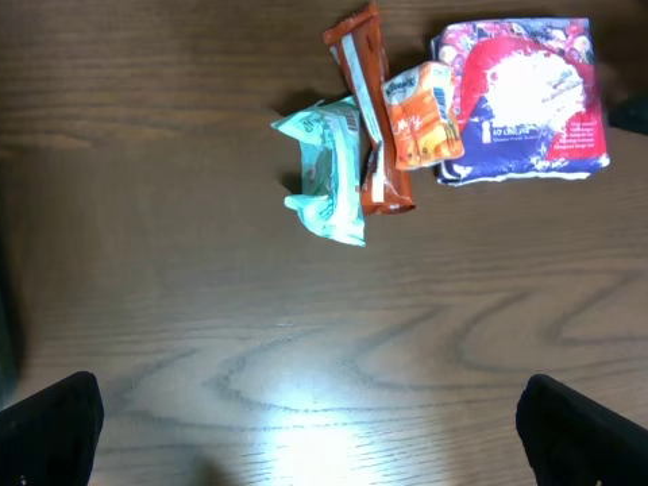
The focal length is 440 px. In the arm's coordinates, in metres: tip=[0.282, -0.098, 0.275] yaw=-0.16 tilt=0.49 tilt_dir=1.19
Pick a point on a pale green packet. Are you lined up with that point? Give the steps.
Pale green packet: at (323, 126)
Where the gripper would land: (267, 291)
Gap right in the picture ≈ 0.040 m
Gap up in the picture ≈ 0.129 m
Picture right, in the arm's axes = (cos(yaw), sin(yaw)) = (cos(-0.16), sin(-0.16)) = (0.987, -0.159)
Picture up, in the arm's axes = (-sin(yaw), cos(yaw)) = (0.159, 0.987)
Move = gap right × picture right + gap up × picture up = 0.040 × (0.987, -0.159) + 0.129 × (0.159, 0.987) = (0.060, 0.121) m
New position = tip + move = (0.282, -0.098) + (0.060, 0.121) = (0.342, 0.023) m
Length of the move = √(0.060² + 0.121²) = 0.135 m
Lined up (within 0.02 m)? 0.135 ≥ 0.02, so no
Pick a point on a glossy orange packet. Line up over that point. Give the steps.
Glossy orange packet: at (419, 92)
Where the gripper would land: (267, 291)
Gap right in the picture ≈ 0.108 m
Gap up in the picture ≈ 0.152 m
Picture right, in the arm's axes = (cos(yaw), sin(yaw)) = (cos(-0.16), sin(-0.16)) = (0.987, -0.159)
Picture up, in the arm's axes = (-sin(yaw), cos(yaw)) = (0.159, 0.987)
Move = gap right × picture right + gap up × picture up = 0.108 × (0.987, -0.159) + 0.152 × (0.159, 0.987) = (0.131, 0.133) m
New position = tip + move = (0.282, -0.098) + (0.131, 0.133) = (0.413, 0.035) m
Length of the move = √(0.131² + 0.133²) = 0.187 m
Already lined up (within 0.02 m)? 0.187 ≥ 0.02, so no
